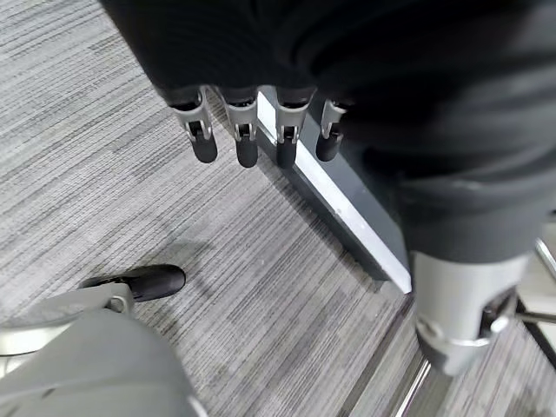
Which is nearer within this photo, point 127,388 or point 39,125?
point 127,388

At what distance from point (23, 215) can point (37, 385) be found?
17.62 inches

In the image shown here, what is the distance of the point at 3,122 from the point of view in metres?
0.506

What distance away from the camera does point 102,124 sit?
571mm

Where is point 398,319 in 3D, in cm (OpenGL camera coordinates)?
(34.4, -28.6, -82.2)

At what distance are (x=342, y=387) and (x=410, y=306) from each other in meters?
0.325

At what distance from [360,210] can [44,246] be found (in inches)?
25.01

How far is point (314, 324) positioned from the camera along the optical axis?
2.324ft

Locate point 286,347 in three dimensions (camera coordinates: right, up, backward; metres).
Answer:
(0.005, -0.301, -0.670)

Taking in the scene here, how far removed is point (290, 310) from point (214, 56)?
673 mm

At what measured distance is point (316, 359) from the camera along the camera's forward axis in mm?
698

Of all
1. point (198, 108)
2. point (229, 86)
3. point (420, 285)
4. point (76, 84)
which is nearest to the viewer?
point (420, 285)

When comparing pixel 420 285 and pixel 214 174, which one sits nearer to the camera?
pixel 420 285

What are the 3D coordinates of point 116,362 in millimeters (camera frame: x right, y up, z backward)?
(-145, -120, -236)

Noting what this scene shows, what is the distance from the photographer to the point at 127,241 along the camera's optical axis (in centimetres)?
56.4

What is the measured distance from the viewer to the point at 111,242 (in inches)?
21.78

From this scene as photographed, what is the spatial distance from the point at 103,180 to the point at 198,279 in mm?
283

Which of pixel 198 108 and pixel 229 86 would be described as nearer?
pixel 229 86

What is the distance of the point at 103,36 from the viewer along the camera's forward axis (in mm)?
590

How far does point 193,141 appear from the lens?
161 millimetres

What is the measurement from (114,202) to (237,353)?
422mm

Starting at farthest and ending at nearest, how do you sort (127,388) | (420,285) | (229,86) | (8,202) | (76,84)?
1. (76,84)
2. (8,202)
3. (127,388)
4. (229,86)
5. (420,285)

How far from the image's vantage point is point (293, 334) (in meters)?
0.681
